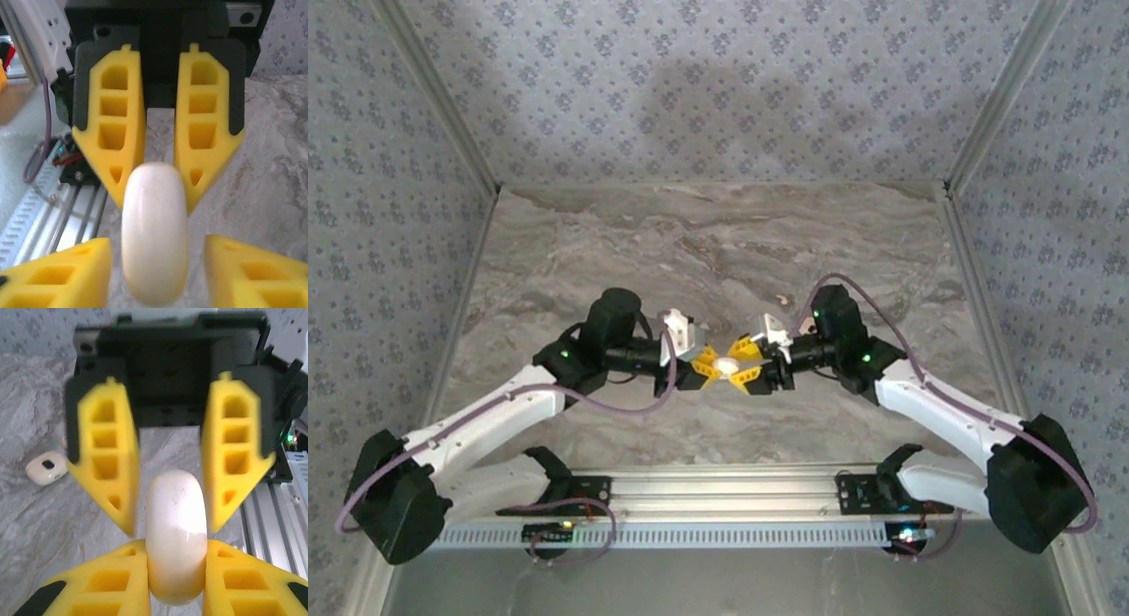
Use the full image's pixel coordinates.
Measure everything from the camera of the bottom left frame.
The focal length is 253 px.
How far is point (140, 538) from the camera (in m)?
0.306
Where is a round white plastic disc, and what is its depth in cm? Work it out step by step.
Position in the image: (176, 526)
Endpoints: (145, 537), (206, 537)
Size in pixels = 206 - 145 = 61 px
Physical size: about 1.9 cm
Distance = focal length * physical size / size in pixels = 253 * 1.9 / 61 = 7.9 cm
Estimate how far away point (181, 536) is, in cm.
7.3
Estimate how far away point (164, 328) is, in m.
0.106
